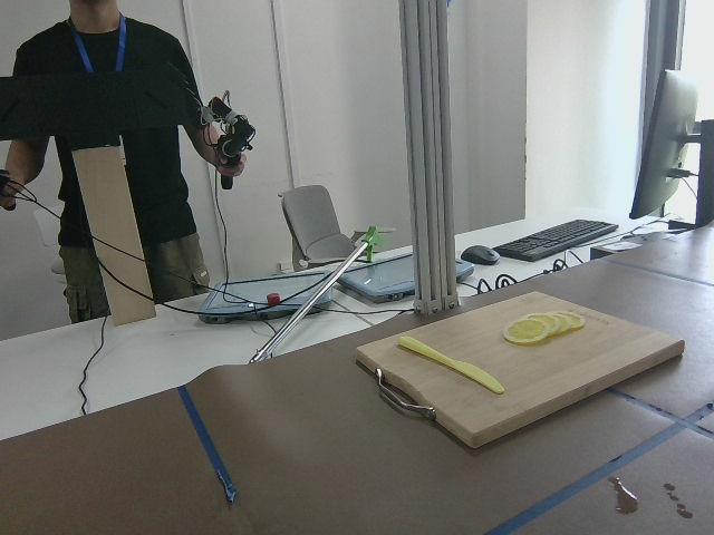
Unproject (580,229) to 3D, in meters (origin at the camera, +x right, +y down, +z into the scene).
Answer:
(0.676, -0.126, 1.573)

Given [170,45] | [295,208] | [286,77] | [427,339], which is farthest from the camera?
[286,77]

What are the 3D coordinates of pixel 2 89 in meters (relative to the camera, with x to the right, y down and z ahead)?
(-0.690, -0.352, 1.002)

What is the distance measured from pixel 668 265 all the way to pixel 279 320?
0.762 meters

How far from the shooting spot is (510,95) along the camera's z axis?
8.298ft

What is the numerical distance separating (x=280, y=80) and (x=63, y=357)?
6.223 feet

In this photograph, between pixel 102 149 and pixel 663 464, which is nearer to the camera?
pixel 663 464

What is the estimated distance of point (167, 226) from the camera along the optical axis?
1.540 meters

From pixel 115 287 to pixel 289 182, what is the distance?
1.630 meters

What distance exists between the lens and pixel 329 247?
7.457 ft

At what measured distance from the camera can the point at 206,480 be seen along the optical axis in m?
0.482

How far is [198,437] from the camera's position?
0.550 meters

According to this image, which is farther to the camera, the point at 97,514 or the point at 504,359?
the point at 504,359

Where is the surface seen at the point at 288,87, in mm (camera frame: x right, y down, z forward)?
(-344, -911, 2582)

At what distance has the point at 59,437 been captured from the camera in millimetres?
571

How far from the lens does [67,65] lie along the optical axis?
133.4cm

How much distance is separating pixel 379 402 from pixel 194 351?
549 mm

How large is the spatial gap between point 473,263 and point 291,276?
486 mm

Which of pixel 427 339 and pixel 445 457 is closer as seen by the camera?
pixel 445 457

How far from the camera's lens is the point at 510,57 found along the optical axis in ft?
8.158

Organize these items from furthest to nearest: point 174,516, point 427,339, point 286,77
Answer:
1. point 286,77
2. point 427,339
3. point 174,516

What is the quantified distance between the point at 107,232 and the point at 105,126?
22.5 cm

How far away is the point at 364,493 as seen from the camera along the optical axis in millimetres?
448
